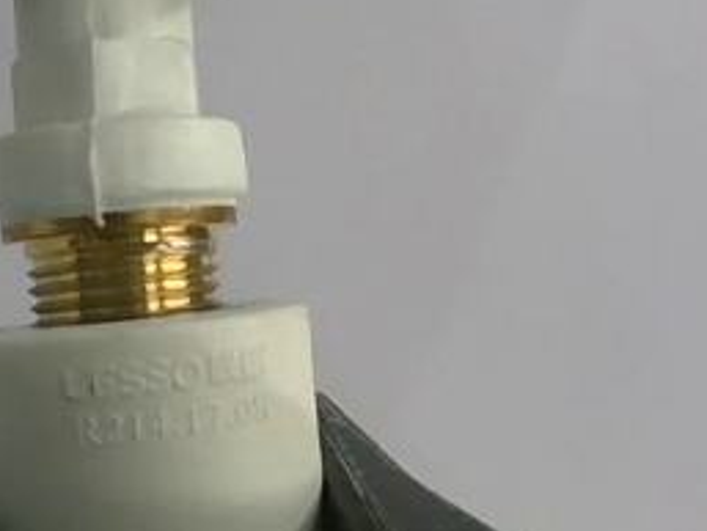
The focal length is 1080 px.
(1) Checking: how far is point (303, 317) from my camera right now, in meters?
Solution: ~0.113 m.
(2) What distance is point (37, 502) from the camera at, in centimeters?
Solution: ~10.0 cm.
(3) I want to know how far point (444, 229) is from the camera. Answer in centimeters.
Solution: ~64.5 cm.
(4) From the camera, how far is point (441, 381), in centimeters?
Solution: ~63.5 cm.
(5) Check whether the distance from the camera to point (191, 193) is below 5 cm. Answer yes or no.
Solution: No.
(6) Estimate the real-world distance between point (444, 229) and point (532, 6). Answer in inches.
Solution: ~5.7 in.
